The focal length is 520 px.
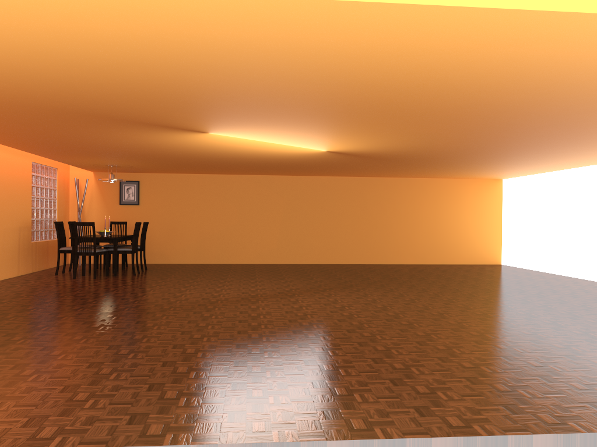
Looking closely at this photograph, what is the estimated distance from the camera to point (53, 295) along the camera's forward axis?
569 centimetres

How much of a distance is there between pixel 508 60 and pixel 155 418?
248 cm

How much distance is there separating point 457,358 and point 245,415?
157cm

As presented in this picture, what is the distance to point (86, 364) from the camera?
304 centimetres

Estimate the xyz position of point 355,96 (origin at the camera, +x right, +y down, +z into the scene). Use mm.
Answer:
(392, -875, 3566)

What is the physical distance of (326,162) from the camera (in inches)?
299

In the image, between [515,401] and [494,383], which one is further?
[494,383]

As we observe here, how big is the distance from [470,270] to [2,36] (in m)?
8.07

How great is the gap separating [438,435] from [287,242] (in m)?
7.99

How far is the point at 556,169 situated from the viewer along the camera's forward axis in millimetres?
8261

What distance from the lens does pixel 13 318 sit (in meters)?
4.39

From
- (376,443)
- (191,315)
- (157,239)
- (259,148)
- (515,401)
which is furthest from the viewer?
(157,239)

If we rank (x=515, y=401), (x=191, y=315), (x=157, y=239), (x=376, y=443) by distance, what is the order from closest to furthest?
(x=376, y=443) < (x=515, y=401) < (x=191, y=315) < (x=157, y=239)

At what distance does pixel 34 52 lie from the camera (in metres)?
2.68

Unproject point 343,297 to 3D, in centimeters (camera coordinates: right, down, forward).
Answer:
(50, 82, 578)

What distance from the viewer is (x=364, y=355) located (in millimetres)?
3295

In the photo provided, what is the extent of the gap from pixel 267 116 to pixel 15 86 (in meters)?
1.84

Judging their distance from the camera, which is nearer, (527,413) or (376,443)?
(376,443)

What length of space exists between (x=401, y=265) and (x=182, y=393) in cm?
793

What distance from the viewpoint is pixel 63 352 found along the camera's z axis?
329 centimetres

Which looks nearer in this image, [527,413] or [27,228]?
[527,413]

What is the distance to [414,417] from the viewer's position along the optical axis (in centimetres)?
227

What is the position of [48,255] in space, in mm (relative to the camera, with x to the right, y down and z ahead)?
(-4177, 541, 8645)
